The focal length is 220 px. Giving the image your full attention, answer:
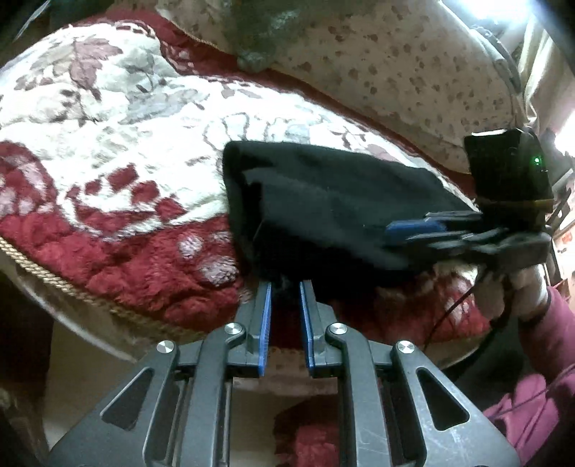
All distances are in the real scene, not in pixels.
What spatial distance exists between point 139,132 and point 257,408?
31.8 cm

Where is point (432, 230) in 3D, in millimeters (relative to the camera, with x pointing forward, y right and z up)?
(153, 121, 5)

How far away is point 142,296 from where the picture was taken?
12.6 centimetres

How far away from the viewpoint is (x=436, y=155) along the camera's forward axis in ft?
1.78

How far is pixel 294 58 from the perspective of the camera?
1.264 feet

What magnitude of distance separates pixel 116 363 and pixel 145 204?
146mm

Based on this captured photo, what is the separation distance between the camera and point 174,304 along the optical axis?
0.13m

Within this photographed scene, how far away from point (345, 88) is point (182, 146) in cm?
44.1

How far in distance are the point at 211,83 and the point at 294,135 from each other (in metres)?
0.21

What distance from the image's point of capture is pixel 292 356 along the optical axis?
0.558 ft

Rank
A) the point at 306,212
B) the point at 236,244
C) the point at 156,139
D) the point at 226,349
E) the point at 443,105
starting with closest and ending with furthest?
the point at 226,349, the point at 306,212, the point at 236,244, the point at 156,139, the point at 443,105

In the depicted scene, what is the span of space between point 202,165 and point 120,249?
0.10 m

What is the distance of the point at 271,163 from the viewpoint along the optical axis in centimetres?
16.0

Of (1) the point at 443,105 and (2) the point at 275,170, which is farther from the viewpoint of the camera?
(1) the point at 443,105

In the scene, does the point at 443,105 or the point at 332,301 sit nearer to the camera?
the point at 332,301

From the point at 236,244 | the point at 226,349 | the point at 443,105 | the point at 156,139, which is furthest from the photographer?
the point at 443,105

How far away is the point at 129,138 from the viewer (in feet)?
0.57

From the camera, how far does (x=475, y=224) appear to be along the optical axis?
0.15 metres

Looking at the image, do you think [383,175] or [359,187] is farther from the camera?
[383,175]

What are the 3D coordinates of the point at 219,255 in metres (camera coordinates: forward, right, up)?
(0.149, -0.045, -0.014)

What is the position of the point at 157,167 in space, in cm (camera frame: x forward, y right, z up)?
(16.3, -11.1, 5.9)

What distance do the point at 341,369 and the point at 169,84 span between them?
0.42 m

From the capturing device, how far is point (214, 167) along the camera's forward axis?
184 millimetres
